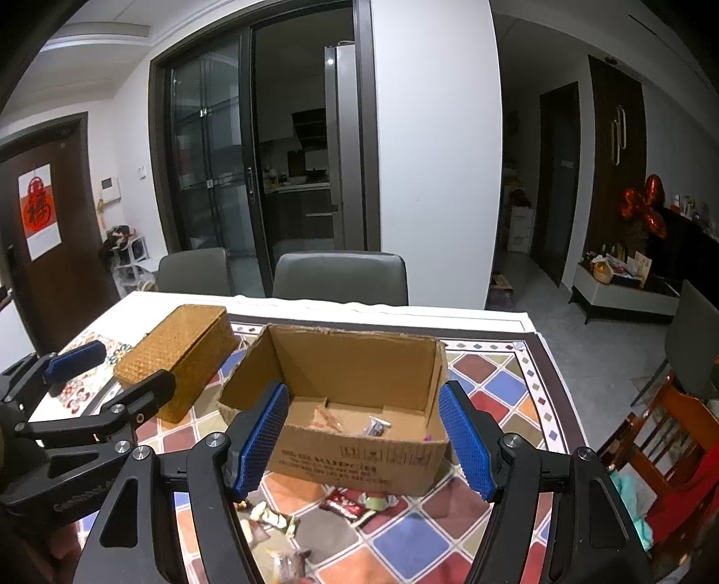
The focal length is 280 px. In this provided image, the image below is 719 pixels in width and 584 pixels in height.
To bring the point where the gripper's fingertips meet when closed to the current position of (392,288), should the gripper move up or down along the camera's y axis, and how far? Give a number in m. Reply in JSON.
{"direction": "up", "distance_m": 0.090}

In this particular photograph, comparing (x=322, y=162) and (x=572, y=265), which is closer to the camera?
(x=572, y=265)

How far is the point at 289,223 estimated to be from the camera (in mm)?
3389

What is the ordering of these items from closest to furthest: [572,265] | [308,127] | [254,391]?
1. [254,391]
2. [572,265]
3. [308,127]

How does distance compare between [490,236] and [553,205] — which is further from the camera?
[553,205]

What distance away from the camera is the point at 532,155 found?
2544 mm

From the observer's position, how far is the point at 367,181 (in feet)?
4.021

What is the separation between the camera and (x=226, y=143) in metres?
1.316

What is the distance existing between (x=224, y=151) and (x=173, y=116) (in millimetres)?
576

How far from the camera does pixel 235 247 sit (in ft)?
5.557

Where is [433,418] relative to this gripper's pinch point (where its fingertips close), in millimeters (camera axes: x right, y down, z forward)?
(86, 99, 191)

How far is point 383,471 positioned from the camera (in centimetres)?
24.4

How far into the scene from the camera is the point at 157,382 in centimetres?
11.3

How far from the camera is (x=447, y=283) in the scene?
1427 mm

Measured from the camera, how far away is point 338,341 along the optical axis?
1.144 feet

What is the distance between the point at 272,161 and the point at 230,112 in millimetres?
2322

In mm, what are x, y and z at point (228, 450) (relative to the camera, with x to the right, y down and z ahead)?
(-42, 44, 71)

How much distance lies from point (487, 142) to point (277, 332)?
1239mm

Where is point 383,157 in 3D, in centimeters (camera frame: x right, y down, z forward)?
(9.2, -70.5, 115.0)

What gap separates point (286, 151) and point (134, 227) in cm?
234.4

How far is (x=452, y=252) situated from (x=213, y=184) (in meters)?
1.507

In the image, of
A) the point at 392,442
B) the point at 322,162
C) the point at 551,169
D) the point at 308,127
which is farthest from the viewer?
the point at 322,162

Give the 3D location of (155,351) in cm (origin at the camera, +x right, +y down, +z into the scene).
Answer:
(-38.6, 7.8, 40.3)

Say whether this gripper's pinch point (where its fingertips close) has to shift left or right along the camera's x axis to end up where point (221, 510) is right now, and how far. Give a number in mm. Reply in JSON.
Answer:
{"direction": "left", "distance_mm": 36}

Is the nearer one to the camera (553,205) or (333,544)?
(333,544)

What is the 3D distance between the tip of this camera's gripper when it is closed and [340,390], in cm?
28.4

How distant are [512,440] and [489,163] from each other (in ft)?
4.388
